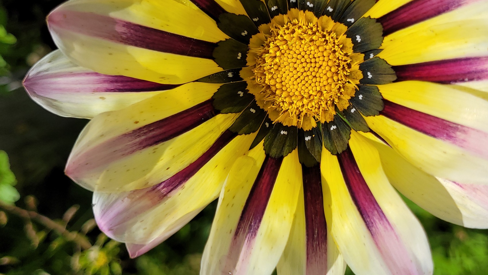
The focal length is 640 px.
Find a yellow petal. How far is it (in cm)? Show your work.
Location: (136, 36)
Endpoints: (47, 22), (213, 49)
Apparent size = √((213 − 47)² + (49 − 22)²) = 168 px
Real size ≈ 2.5 cm
Distance = focal length × real size / apparent size = 640 × 2.5 / 168 = 9.5 cm
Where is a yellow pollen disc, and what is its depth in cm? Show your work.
Location: (301, 69)
Endpoints: (287, 13), (319, 121)
Apparent size = √((319 − 287)² + (121 − 13)²) = 113 px
Real size ≈ 2.1 cm
Distance = focal length × real size / apparent size = 640 × 2.1 / 113 = 11.9 cm
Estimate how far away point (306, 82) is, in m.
0.117
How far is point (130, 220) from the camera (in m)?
0.097
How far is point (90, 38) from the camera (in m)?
0.089
